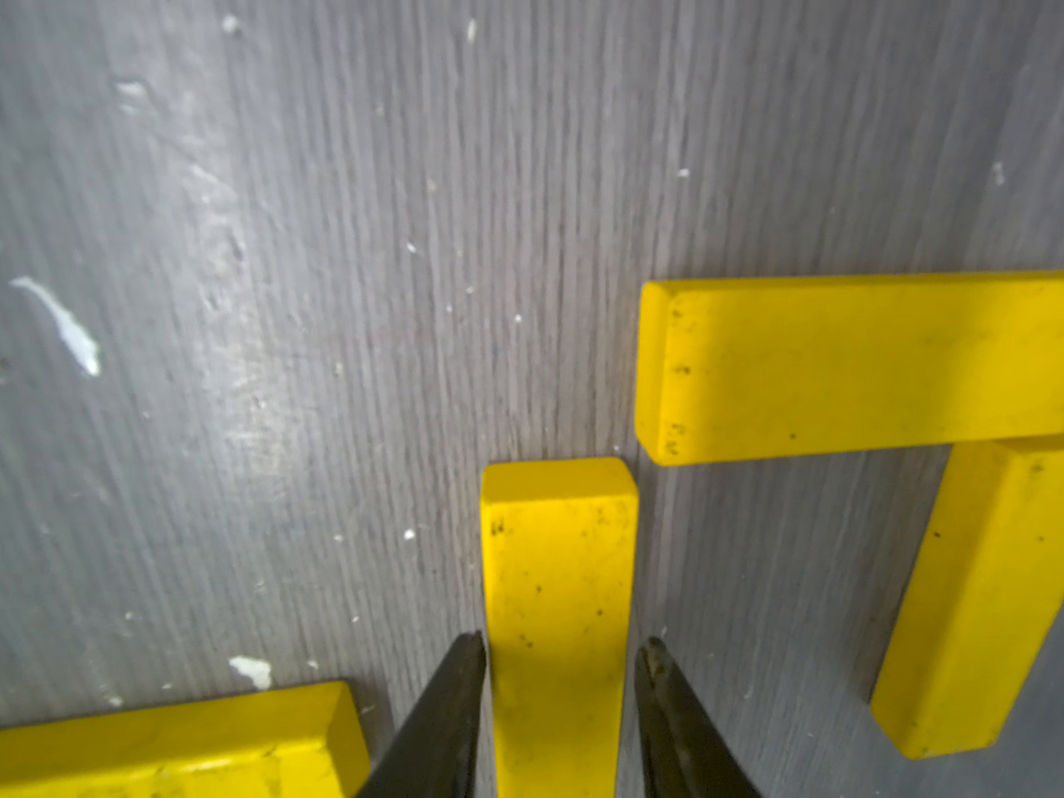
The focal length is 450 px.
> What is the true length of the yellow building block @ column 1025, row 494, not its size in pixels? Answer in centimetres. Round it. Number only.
9
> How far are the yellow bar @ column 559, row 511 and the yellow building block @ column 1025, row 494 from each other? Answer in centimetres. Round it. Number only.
10
